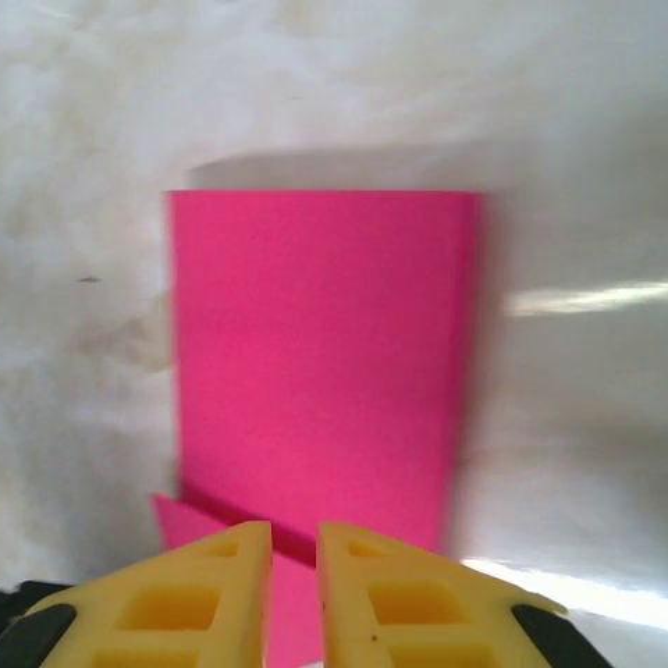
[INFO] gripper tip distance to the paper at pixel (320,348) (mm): 58
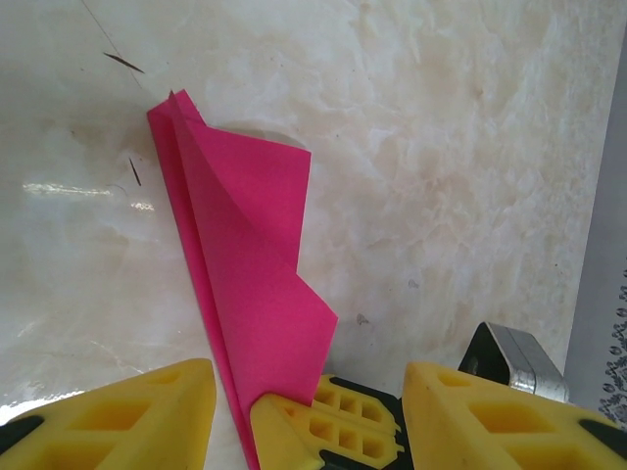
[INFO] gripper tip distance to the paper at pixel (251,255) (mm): 64
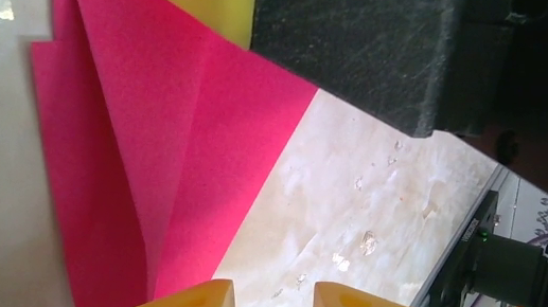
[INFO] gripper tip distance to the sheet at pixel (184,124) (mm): 50
